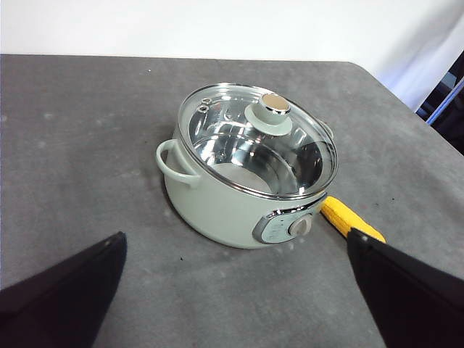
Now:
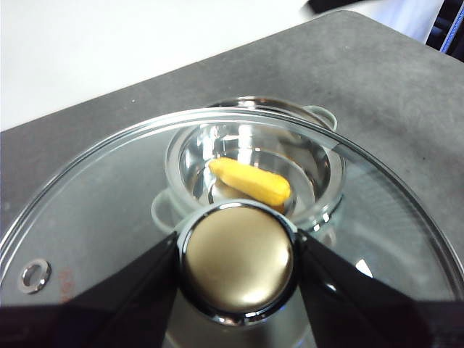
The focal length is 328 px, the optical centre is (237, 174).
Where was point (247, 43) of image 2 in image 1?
[264, 59]
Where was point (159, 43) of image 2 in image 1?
[189, 29]
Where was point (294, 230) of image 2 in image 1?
moved
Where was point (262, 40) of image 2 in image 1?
[278, 62]
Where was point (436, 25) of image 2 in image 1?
[422, 107]
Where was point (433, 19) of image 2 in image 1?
[422, 100]
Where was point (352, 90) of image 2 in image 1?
[345, 126]
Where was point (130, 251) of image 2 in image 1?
[113, 193]
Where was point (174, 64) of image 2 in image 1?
[195, 53]
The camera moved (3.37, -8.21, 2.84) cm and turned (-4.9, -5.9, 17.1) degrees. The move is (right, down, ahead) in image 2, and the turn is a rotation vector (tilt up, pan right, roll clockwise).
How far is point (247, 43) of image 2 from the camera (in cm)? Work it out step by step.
In image 1: (264, 59)
Lens distortion: small
With the camera's turn undone = (264, 59) rotated by (4.9, 5.9, -17.1) degrees = (258, 18)
Shift in y = 18 - 43 = -25 px
Pixels from centre = 18 - 174 = -156 px
Depth = (focal length * move down - pixels from centre * move ahead) / shift = (328 * (-8.21) - (-156) * 2.84) / (-25) = (-2692.88 - (-443.04)) / (-25) = -2249.84 / (-25) = 90.0 cm
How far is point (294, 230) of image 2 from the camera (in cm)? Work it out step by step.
In image 1: it moved, so can't triangulate
Depth by eye: about 12.6 cm
